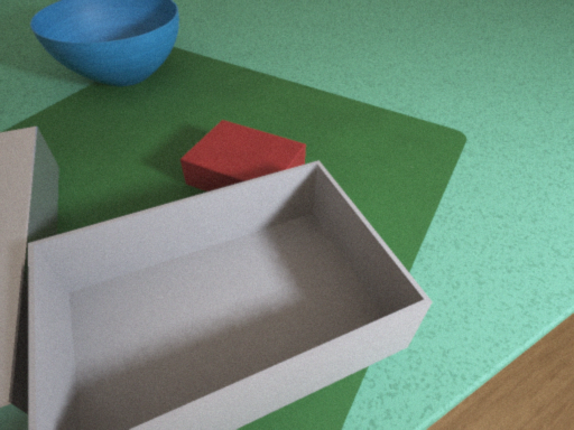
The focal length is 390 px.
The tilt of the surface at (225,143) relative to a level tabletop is 0°.
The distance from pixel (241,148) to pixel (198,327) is 0.144 m.
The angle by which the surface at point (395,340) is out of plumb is 0°.
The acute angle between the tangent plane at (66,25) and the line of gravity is 22°.
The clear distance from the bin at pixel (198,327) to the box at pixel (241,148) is 0.009 m.
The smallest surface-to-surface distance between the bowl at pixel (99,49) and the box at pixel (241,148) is 0.115 m.
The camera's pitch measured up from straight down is 43°.
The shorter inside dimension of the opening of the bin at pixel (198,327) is 0.113 m.
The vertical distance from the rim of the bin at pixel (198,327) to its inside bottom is 0.048 m.
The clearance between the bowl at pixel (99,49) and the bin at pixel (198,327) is 0.209 m.
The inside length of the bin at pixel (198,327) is 0.172 m.
